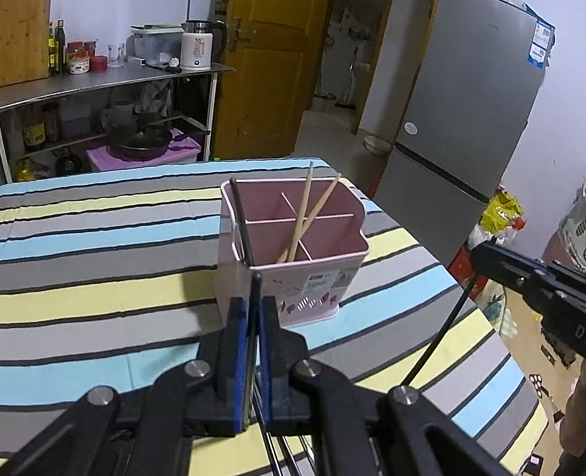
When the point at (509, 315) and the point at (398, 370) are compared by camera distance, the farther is the point at (509, 315).
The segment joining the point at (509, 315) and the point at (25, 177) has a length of 2038 millimeters.
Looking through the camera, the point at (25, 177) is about 1033 millimeters away.
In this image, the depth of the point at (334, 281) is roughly 338 millimeters.
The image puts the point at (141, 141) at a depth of 1246 millimeters.
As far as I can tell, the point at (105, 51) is 1150 millimeters from the camera.
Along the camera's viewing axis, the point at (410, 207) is 1347 millimeters out.
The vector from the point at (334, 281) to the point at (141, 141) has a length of 1252 millimeters.
